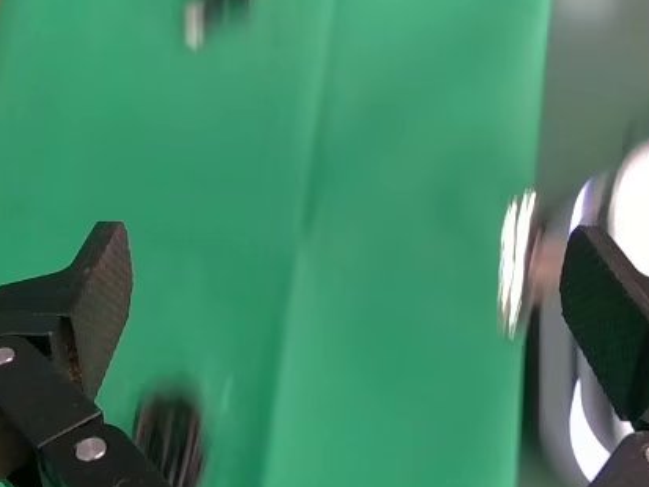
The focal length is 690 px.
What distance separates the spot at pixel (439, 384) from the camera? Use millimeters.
Depth: 424 millimeters.
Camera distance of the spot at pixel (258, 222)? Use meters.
That's 0.441 meters.
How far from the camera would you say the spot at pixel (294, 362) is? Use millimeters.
420 millimeters from the camera.
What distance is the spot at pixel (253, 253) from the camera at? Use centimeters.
Its depth is about 43.5 centimeters.
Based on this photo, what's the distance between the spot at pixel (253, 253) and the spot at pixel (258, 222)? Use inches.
Roughly 0.8 inches.
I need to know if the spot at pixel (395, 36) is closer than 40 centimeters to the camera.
Nope.
